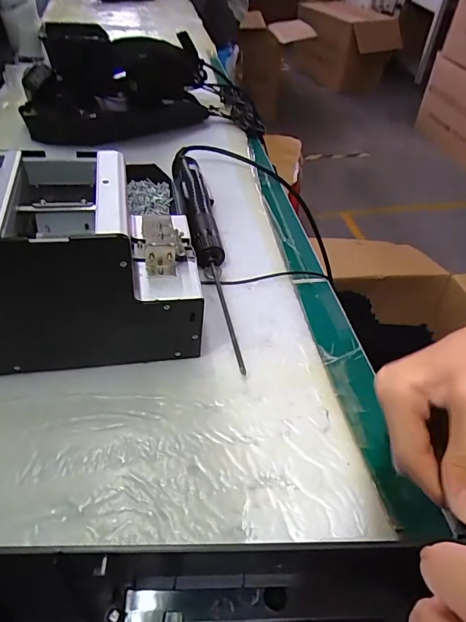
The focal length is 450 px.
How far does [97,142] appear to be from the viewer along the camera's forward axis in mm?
678

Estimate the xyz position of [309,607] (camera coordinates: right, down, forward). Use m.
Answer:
(0.033, 0.130, 0.197)

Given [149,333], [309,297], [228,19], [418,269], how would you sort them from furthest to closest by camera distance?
[228,19] > [418,269] > [309,297] > [149,333]

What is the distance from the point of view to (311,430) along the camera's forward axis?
36.5cm

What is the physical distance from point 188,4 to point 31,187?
127.8 centimetres

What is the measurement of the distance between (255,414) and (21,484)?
0.593 feet

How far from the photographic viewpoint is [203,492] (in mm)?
323

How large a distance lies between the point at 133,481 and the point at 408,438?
0.20m

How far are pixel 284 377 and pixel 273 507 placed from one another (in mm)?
115

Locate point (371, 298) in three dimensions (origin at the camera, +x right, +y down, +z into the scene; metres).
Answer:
(0.332, -0.029, 1.070)

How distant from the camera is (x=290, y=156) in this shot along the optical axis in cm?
134.1

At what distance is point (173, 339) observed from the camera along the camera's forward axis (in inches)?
15.36

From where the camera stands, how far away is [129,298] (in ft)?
1.14

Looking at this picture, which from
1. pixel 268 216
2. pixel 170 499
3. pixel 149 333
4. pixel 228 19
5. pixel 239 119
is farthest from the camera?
pixel 228 19

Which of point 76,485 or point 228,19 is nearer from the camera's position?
point 76,485

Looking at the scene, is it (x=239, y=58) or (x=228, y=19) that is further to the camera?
(x=239, y=58)

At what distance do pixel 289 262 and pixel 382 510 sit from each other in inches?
11.33

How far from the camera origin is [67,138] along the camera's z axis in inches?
26.46

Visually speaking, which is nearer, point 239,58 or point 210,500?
point 210,500

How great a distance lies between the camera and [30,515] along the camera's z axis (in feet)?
0.99

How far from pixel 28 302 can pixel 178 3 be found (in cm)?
138.5

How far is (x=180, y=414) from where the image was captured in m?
0.37

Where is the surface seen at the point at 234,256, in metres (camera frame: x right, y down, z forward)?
(0.001, -0.064, 0.521)
